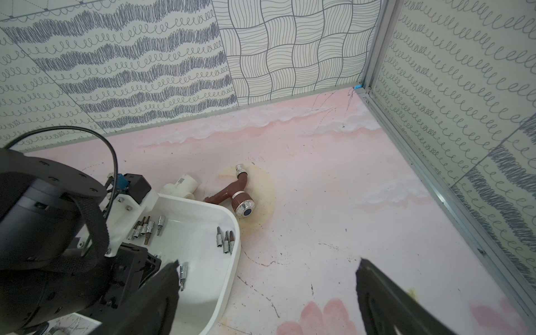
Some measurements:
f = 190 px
Q: State the distance between the gripper fingertips and the brown pipe fitting @ (x=243, y=204). (in cm) Return JSON.
A: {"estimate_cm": 23.6}
